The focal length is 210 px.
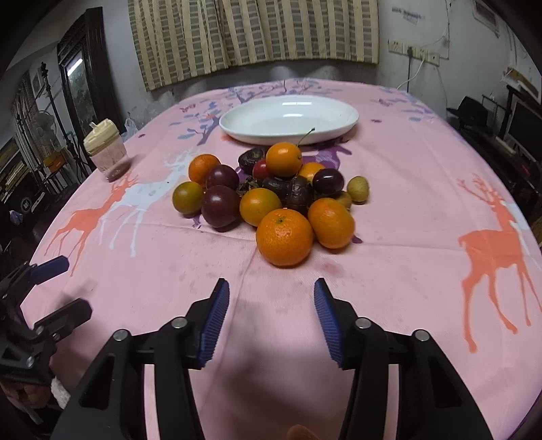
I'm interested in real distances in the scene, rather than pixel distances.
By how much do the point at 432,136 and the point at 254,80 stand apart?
3.545ft

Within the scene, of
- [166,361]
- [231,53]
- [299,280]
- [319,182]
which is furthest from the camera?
[231,53]

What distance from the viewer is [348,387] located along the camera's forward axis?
0.319 ft

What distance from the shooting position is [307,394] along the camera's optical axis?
9.9cm

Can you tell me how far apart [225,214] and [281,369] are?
0.141m

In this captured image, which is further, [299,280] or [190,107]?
[190,107]

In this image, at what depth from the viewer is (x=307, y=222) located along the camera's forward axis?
15.9 centimetres

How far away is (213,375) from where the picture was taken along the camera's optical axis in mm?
113

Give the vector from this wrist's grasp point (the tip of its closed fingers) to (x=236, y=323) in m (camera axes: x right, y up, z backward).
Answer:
(-0.027, -0.031, -0.010)

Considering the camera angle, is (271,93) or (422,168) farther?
(271,93)

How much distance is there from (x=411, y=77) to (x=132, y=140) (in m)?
1.387

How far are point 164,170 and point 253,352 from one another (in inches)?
12.65

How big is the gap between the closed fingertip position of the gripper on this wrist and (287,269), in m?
0.038

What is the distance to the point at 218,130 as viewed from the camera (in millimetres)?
374

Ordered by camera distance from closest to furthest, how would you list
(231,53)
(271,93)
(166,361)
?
(166,361) → (271,93) → (231,53)

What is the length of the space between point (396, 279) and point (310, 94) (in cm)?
56.7

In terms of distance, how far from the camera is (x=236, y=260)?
17.7 cm

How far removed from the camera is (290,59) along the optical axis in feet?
2.633

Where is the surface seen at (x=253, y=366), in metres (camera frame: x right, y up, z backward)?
(-0.012, -0.090, -0.116)

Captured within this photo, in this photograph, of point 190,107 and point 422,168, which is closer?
point 422,168

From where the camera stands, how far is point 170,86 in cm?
105.1

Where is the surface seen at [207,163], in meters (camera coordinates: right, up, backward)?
(-0.079, 0.082, -0.238)

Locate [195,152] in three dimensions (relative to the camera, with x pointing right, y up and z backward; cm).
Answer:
(-13.6, 13.8, -33.6)

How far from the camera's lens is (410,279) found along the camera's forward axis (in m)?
0.141

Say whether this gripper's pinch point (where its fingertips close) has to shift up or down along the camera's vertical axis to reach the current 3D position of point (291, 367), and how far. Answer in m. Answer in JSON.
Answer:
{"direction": "down", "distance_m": 0.052}

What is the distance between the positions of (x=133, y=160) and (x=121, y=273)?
12.73 inches

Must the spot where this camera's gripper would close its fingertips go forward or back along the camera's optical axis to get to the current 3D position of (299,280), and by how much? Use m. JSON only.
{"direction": "forward", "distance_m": 0.028}
